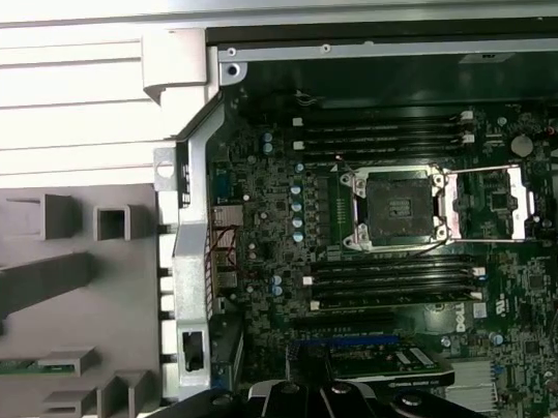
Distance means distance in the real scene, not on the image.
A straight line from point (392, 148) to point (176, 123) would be 21.4cm long.
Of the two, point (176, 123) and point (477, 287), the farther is point (477, 287).
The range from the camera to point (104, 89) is 38.1cm.
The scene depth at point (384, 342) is 34.8cm.
